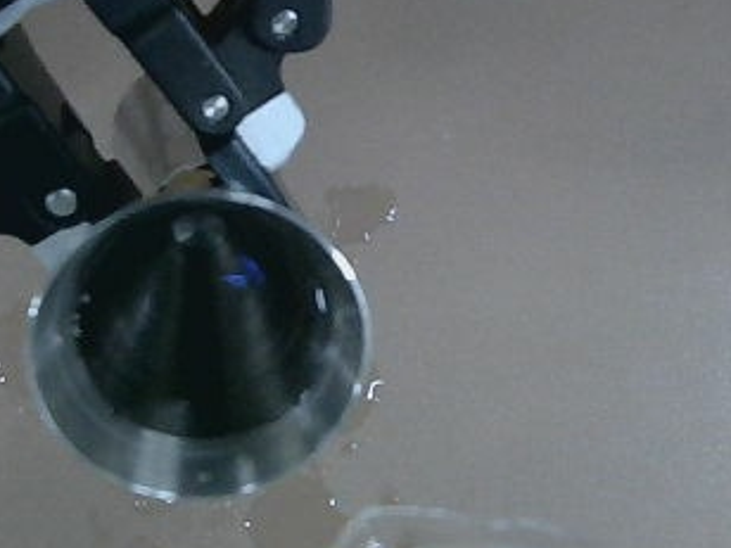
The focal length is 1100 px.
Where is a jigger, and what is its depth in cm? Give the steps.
Pixel: (200, 338)
Edges: (92, 461), (309, 228)
Size in the image = sqrt((309 - 92)**2 + (461 - 228)**2) = 318 px
Actual size ~ 4.6 cm
Distance from the camera = focal length * actual size / size in the image = 1100 * 4.6 / 318 = 15.9 cm
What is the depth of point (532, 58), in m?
0.371
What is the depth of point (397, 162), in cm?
36.6
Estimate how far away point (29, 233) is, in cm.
19.0
